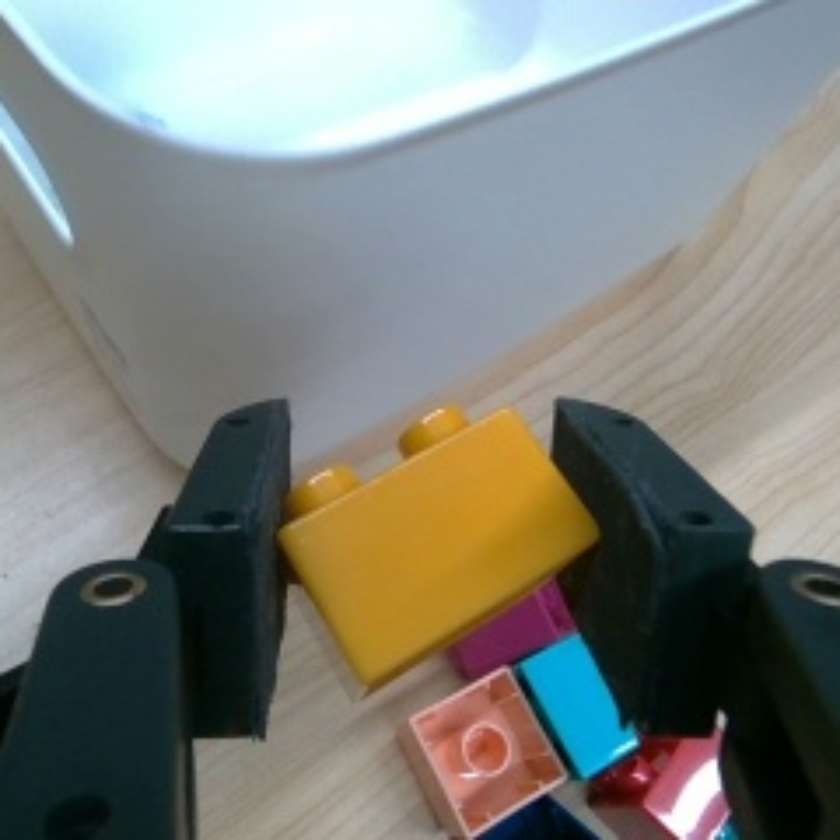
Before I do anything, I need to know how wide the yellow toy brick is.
2.0 cm
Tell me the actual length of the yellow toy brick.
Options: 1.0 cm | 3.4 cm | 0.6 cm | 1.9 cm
3.4 cm
